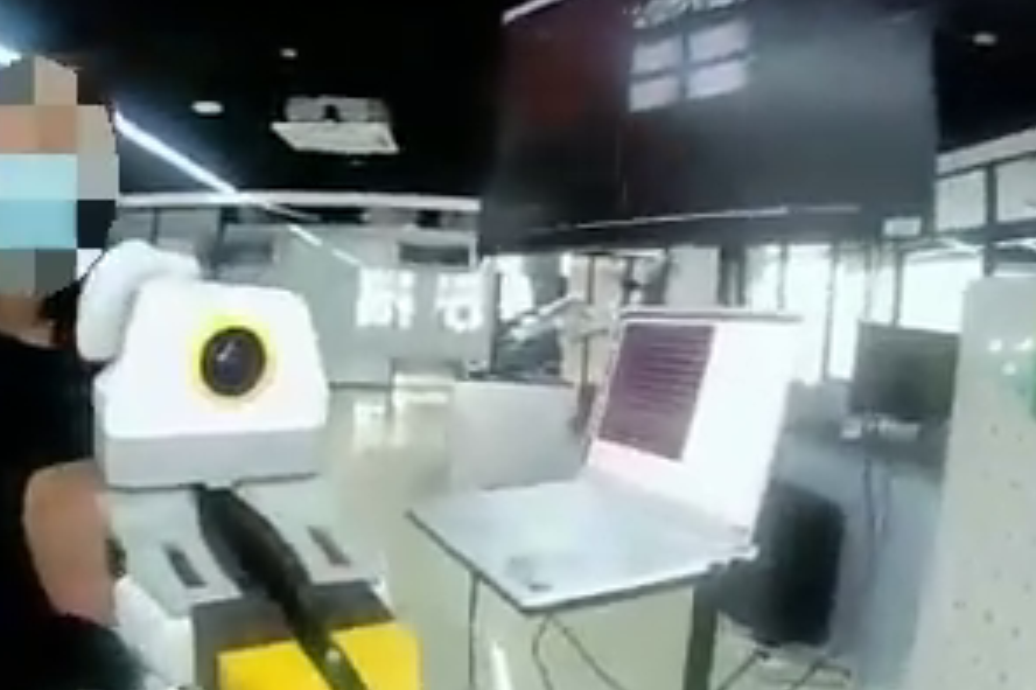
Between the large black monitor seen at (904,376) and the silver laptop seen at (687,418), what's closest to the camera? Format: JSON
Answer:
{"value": "silver laptop"}
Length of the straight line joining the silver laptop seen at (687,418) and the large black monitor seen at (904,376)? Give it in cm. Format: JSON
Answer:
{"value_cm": 224}
